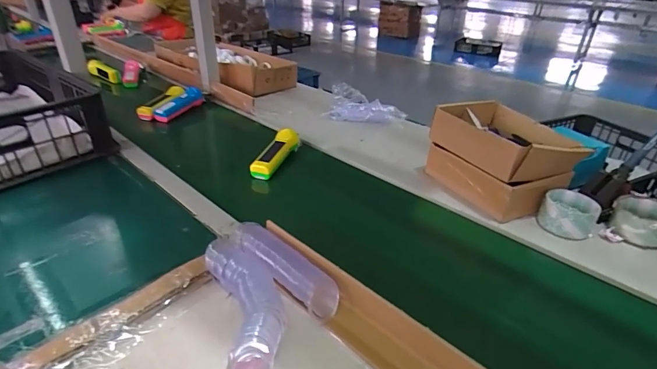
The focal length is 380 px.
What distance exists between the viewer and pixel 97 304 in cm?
49.3

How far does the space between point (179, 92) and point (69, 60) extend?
0.275 metres

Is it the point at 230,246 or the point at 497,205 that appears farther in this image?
the point at 497,205

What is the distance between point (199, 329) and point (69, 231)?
1.063 ft

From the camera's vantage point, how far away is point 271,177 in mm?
776

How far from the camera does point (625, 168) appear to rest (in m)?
0.725

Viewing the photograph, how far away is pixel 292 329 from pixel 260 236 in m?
0.143

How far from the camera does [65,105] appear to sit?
2.504 ft

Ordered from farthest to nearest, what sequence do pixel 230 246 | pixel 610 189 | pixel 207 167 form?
pixel 207 167 > pixel 610 189 > pixel 230 246

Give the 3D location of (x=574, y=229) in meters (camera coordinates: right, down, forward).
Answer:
(0.409, 0.074, 0.635)

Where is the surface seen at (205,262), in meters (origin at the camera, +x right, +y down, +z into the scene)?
(-0.170, 0.108, 0.527)

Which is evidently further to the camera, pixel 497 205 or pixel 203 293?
pixel 497 205

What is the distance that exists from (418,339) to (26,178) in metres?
0.786

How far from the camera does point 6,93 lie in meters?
1.140

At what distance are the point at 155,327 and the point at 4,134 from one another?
20.52 inches

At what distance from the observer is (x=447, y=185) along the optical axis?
30.45 inches

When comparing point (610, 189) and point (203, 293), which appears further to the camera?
point (610, 189)

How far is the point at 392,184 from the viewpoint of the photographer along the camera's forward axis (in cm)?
78.9

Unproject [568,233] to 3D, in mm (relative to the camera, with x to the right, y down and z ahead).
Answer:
(401, 82, 637)

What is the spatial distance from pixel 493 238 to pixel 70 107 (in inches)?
33.82

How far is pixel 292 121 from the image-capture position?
108.7 centimetres

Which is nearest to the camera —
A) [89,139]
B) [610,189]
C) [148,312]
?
[148,312]

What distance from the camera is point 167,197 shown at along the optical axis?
2.338ft
